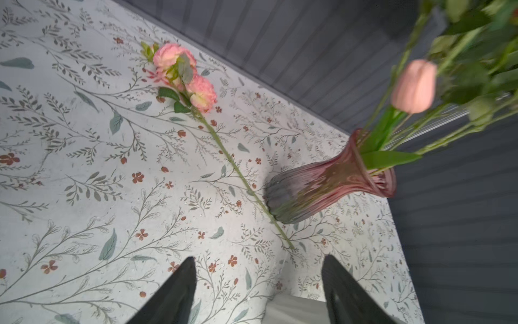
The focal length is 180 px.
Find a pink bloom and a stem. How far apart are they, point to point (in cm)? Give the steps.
Pink bloom: at (204, 97), depth: about 34.7 cm
Stem: at (197, 114), depth: about 36.7 cm
Offset in the image plane: about 3.2 cm
Depth offset = 36.7 - 34.7 = 2.0 cm
Straight-line distance = sqrt(offset in the image plane^2 + depth offset^2) = sqrt(3.2^2 + 2.0^2) = 3.8 cm
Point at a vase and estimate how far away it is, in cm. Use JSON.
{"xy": [304, 189], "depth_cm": 31.2}
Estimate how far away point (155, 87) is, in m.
0.346
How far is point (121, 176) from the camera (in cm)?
26.5
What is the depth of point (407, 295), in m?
0.550
